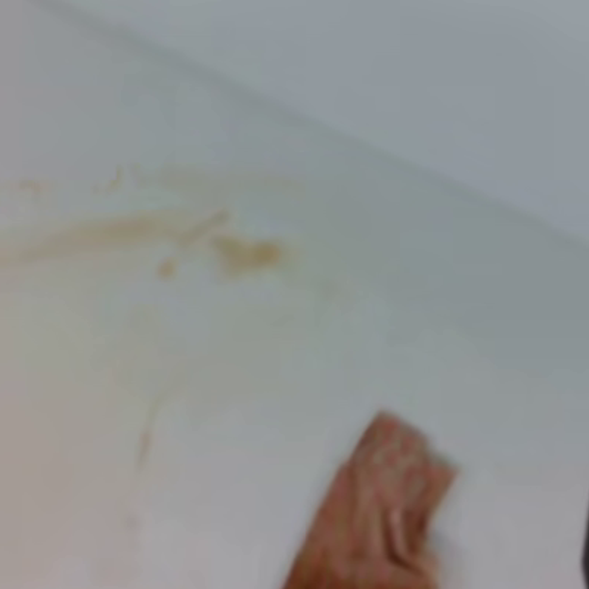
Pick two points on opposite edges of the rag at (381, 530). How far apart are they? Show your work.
Real size ~ 6.2 cm
Opposite edges: (321, 503), (431, 553)
Size in the image = sqrt((431 - 321)**2 + (553 - 503)**2) = 121 px
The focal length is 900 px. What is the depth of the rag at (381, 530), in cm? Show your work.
Depth = focal length * real size / size in the image = 900 * 6.2 / 121 = 46.1 cm
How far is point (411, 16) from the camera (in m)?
0.55
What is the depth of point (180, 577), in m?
0.45
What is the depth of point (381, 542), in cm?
45.8
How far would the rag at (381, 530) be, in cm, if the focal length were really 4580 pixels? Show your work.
Depth = focal length * real size / size in the image = 4580 * 6.2 / 121 = 234.7 cm
